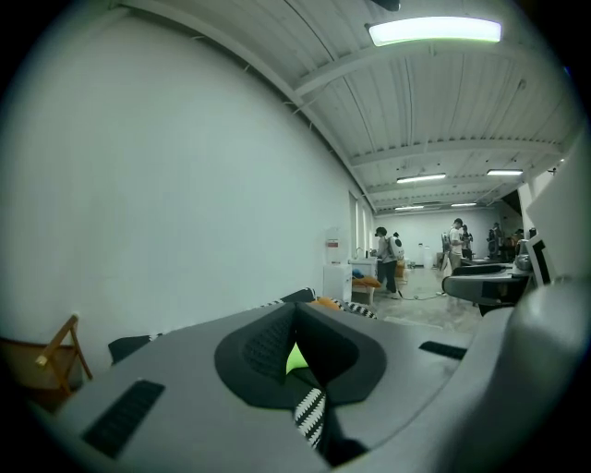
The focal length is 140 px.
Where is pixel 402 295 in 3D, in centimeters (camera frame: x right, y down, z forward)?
(239.9, 133.8, 247.5)

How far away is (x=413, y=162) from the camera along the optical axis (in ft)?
7.824

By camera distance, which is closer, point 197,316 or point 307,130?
point 197,316

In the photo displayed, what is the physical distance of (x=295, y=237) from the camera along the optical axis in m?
1.320

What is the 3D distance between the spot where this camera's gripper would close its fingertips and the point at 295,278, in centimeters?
124.0

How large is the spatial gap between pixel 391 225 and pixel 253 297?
21.157 ft

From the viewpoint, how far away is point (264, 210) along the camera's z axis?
1.028 metres

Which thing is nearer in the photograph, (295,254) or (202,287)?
(202,287)

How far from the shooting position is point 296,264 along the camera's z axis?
1318mm

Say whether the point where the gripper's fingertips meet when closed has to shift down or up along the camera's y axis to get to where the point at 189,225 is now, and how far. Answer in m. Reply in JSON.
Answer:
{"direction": "up", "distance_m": 0.098}

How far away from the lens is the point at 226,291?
29.78 inches

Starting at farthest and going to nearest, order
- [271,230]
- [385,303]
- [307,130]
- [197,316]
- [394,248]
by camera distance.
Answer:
[394,248]
[385,303]
[307,130]
[271,230]
[197,316]

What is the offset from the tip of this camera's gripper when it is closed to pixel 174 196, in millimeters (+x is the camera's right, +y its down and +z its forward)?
(-592, -243, 448)

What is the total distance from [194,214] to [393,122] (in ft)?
9.027

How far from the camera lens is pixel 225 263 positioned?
2.521 ft

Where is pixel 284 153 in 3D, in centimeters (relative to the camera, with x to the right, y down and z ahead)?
(-7.9, -78.1, 124.0)

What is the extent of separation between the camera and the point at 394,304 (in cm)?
212.6

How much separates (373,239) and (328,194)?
480.4 centimetres

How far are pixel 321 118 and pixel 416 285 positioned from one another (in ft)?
14.558

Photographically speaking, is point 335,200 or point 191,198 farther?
point 335,200

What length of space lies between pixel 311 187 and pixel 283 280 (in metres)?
1.101

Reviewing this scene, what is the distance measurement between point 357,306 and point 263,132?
5.747ft

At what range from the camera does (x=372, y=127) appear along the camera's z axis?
1.720 m

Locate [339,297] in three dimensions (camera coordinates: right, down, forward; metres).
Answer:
(0.570, 0.784, 1.591)

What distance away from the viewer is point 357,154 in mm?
2488

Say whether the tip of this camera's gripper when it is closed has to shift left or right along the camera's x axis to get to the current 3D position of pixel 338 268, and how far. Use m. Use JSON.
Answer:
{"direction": "right", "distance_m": 0.543}

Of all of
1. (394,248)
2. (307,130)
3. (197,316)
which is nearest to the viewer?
(197,316)
